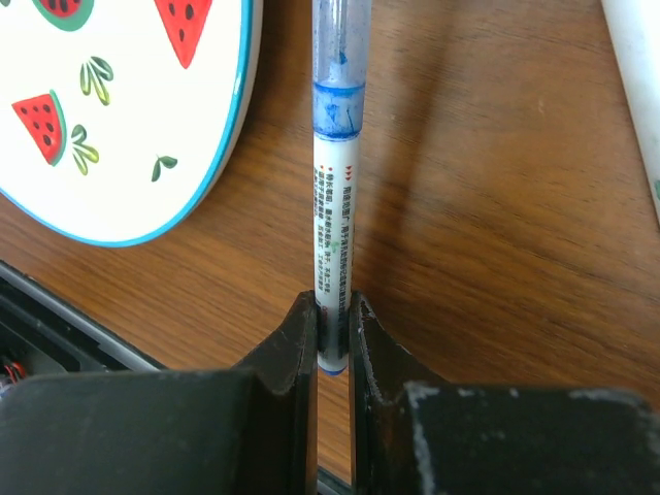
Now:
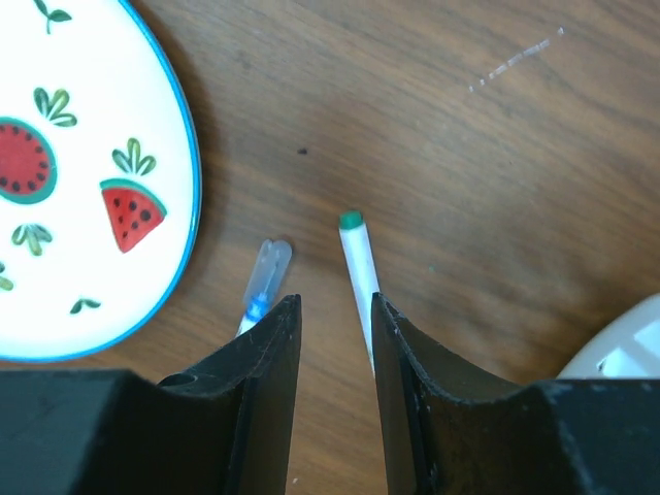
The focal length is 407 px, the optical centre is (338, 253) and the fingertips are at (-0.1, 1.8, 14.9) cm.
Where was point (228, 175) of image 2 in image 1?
out of view
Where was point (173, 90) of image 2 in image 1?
out of view
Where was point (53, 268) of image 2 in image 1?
[125, 119]
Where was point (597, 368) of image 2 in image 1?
out of view
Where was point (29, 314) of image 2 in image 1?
[116, 189]
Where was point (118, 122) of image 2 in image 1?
out of view
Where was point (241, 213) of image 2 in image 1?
out of view
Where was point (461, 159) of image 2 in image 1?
out of view
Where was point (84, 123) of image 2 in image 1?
out of view
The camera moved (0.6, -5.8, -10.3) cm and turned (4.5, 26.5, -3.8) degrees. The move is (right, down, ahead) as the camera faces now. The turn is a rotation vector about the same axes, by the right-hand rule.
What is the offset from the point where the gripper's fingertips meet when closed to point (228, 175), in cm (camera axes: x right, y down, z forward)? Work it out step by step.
In image 1: out of view, so can't triangulate
Depth: about 20.1 cm
Right of the camera = (x - centre x) * depth / focal length = (228 - 338) * 20.1 / 407 = -5.4 cm
Down from the camera = (y - centre y) * depth / focal length = (175 - 253) * 20.1 / 407 = -3.9 cm
Offset = (right, down, depth) - fingertips = (-5.4, -3.9, 20.1) - (-0.1, 1.8, 14.9) = (-5.3, -5.7, 5.2) cm
Would closing now pinch that exact spot? no
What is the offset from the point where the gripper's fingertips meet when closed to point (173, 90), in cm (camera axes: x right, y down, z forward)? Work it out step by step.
In image 1: out of view, so can't triangulate
Depth: about 16.7 cm
Right of the camera = (x - centre x) * depth / focal length = (173 - 338) * 16.7 / 407 = -6.8 cm
Down from the camera = (y - centre y) * depth / focal length = (90 - 253) * 16.7 / 407 = -6.7 cm
Offset = (right, down, depth) - fingertips = (-6.8, -6.7, 16.7) - (-0.1, 1.8, 14.9) = (-6.7, -8.5, 1.8) cm
Would closing now pinch that exact spot? no
